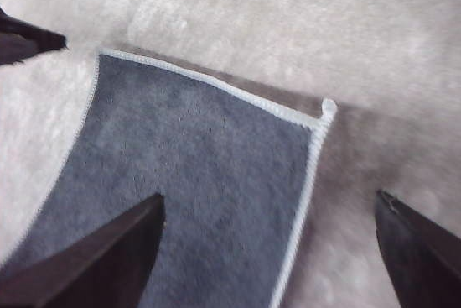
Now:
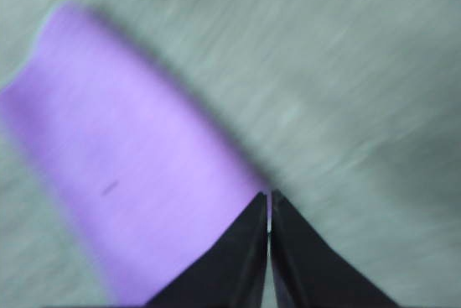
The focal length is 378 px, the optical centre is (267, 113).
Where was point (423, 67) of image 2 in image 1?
[359, 202]
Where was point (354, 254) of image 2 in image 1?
out of view
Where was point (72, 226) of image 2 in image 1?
out of view
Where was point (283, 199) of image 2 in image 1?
on the gripper
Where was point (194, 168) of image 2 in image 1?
out of view
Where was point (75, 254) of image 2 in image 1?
out of view
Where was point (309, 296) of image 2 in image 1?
on the gripper
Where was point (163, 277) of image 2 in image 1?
out of view
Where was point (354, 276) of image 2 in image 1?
on the gripper
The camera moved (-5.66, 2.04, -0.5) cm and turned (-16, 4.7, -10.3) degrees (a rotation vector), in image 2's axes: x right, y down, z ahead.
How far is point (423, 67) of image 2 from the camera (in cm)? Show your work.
Match in image 1: (359, 202)
Lens distortion: small
Without the rotation = (359, 202) rotated by (16, -4.7, 10.3) degrees = (317, 106)
Parallax in x = 317 − 423 = -106 px
Pixels from centre = 317 − 267 = 50 px
Depth = (focal length × move right − pixels from centre × move ahead) ÷ parallax = (378 × (-5.66) − 50 × (-0.5)) ÷ (-106) = (-2139.48 − (-25)) ÷ (-106) = -2114.48 ÷ (-106) = 19.9 cm
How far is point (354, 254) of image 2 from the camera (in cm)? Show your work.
Match in image 1: out of view, so can't triangulate
Depth ≈ 19.9 cm
